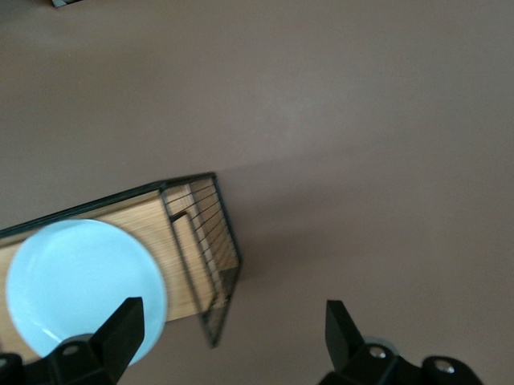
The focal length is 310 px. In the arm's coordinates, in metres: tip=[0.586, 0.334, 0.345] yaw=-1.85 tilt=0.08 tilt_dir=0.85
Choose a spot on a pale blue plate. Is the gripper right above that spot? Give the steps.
Pale blue plate: pixel (74, 272)
Spot straight below the gripper: (265, 212)
Offset right in the picture ≈ -0.220 m
Offset up in the picture ≈ -0.048 m
Picture right, in the arm's axes = (cos(yaw), sin(yaw)) = (cos(-1.85), sin(-1.85)) = (-0.276, -0.961)
Picture up, in the arm's axes = (-sin(yaw), cos(yaw)) = (0.961, -0.276)
Move = offset right × picture right + offset up × picture up = -0.220 × (-0.276, -0.961) + (-0.048) × (0.961, -0.276) = (0.015, 0.225) m
Target = tip + move = (0.586, 0.334) + (0.015, 0.225) = (0.601, 0.559) m
Distance to move = √(0.015² + 0.225²) = 0.225 m
Lined up (within 0.02 m)? 0.225 ≥ 0.02, so no
